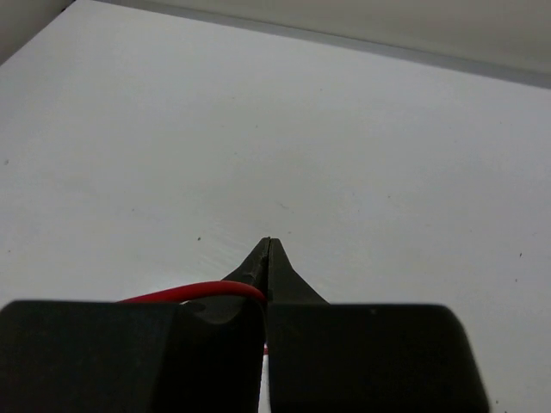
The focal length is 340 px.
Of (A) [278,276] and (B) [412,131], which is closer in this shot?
(A) [278,276]

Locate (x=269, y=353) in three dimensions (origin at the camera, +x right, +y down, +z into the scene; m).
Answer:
(-0.001, 0.014, 0.031)

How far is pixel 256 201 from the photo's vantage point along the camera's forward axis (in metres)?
0.306

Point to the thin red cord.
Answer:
(202, 292)

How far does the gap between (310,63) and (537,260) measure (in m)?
0.293

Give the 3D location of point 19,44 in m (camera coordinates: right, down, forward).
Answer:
(-0.410, -0.248, 0.519)

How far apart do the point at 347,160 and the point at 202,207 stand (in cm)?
14.1

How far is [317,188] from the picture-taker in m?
0.304

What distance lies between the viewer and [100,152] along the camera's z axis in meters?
0.362

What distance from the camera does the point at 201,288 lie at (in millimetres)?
89

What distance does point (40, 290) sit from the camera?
0.291m

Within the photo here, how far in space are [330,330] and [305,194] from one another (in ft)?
0.892

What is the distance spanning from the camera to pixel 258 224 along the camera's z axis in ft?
0.966

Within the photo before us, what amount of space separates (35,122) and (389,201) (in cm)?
41.5

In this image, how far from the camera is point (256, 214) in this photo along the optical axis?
299 millimetres

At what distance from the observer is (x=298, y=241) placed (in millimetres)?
282

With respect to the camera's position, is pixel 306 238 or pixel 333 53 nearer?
pixel 306 238

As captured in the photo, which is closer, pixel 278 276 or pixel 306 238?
pixel 278 276
